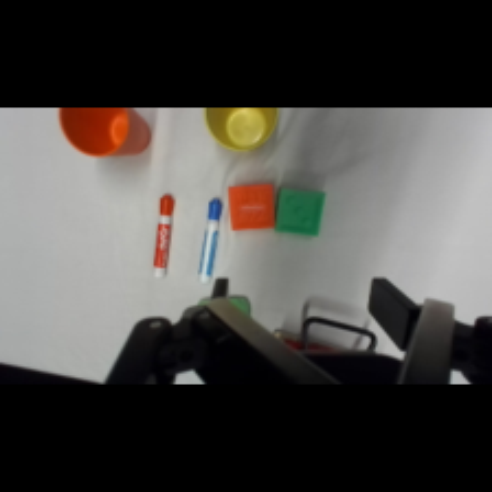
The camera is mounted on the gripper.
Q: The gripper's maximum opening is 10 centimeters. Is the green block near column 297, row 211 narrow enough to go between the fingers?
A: yes
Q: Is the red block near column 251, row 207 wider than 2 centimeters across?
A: yes
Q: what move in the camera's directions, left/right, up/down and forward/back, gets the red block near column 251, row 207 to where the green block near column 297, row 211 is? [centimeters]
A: right: 5.9 centimeters, then down: 0.6 centimeters, then back: 0.5 centimeters
